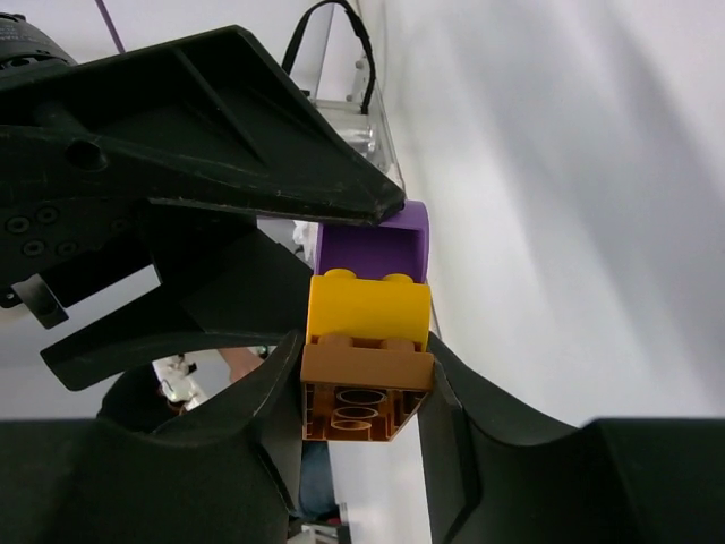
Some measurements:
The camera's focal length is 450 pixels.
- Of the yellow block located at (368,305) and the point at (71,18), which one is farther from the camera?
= point at (71,18)
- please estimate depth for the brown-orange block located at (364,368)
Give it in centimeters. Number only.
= 10.6
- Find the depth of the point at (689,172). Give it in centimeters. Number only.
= 19.2
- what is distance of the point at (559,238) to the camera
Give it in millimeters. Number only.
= 271
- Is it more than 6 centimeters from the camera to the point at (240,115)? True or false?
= True.
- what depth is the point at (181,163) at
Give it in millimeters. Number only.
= 113
